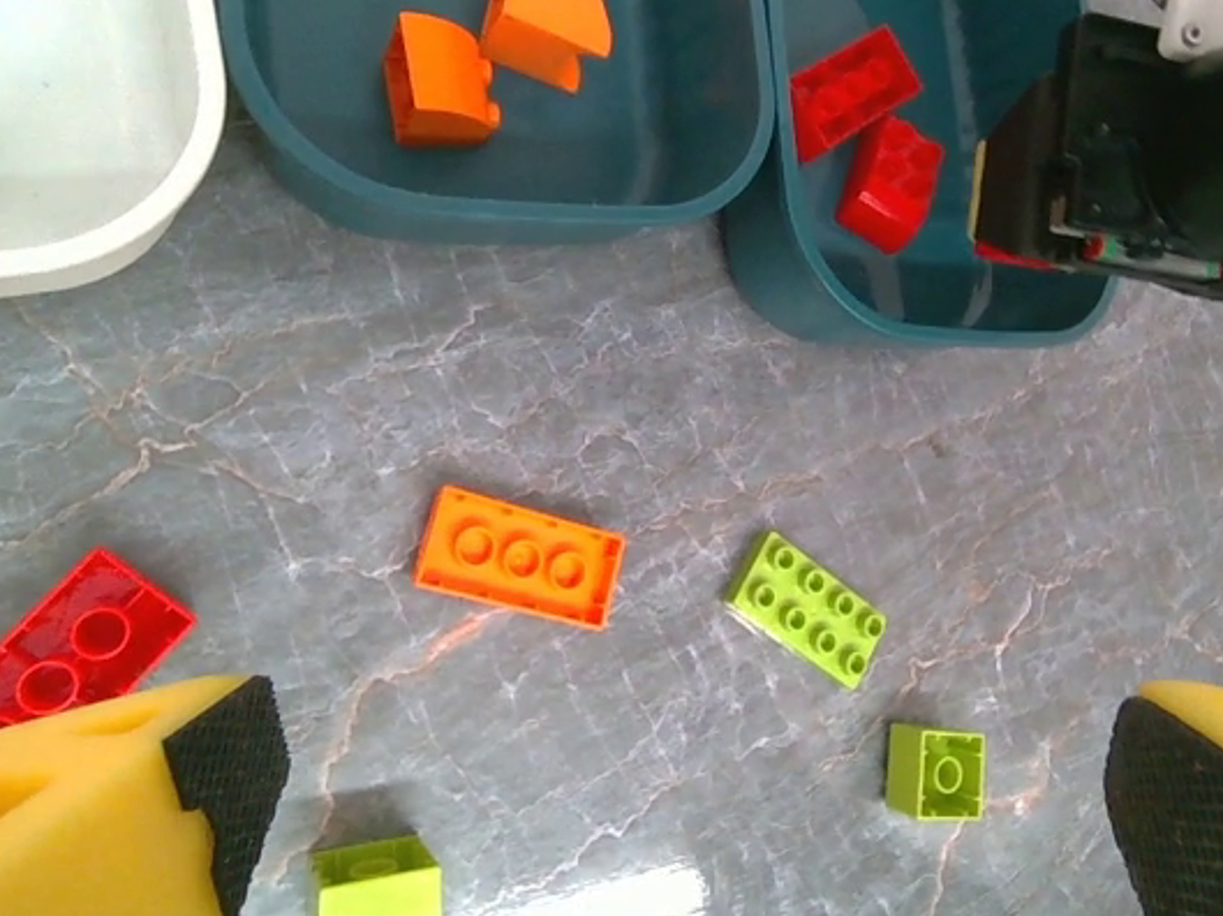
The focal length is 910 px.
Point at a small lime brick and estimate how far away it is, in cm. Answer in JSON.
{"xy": [937, 771], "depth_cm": 34.3}
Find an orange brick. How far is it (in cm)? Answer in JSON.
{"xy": [521, 556], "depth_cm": 29.7}
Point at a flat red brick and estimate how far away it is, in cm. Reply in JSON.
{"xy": [68, 639], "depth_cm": 22.8}
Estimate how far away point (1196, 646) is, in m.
0.45
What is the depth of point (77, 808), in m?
0.06
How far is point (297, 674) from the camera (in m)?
0.27
